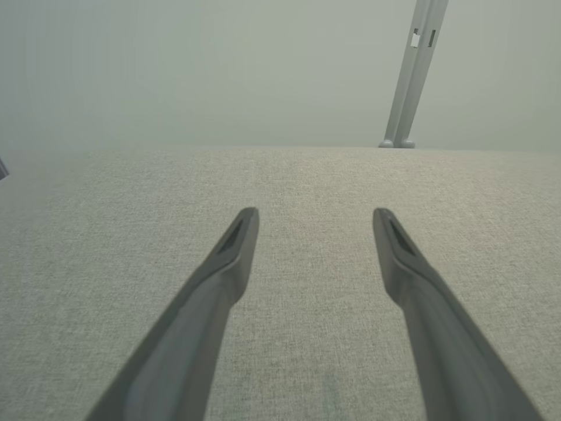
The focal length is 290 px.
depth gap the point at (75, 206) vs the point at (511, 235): 0.040 m
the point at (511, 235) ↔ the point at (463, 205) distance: 0.052 m
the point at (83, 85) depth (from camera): 0.618 m
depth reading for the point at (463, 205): 0.280 m
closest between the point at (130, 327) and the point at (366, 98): the point at (130, 327)
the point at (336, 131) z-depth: 0.702 m
